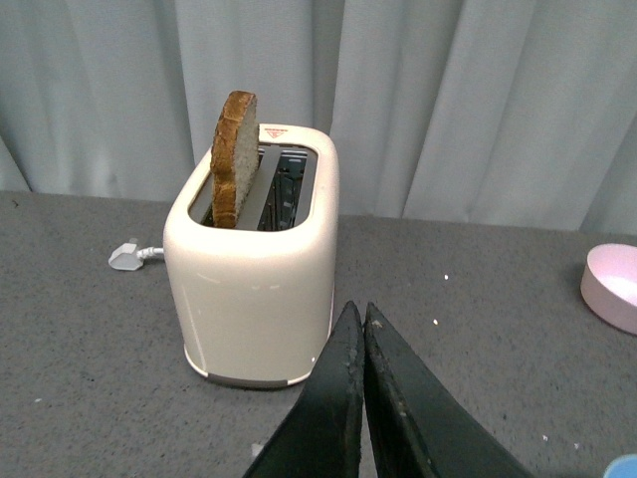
* **point (186, 299)-to-point (490, 372) depth gap (m):** 0.09
* **point (238, 422) camera distance (m):** 0.33
* **farther from camera (point (164, 55) vs point (63, 407)):** point (164, 55)
* **lens-to-point (331, 191) distance (m):** 0.33
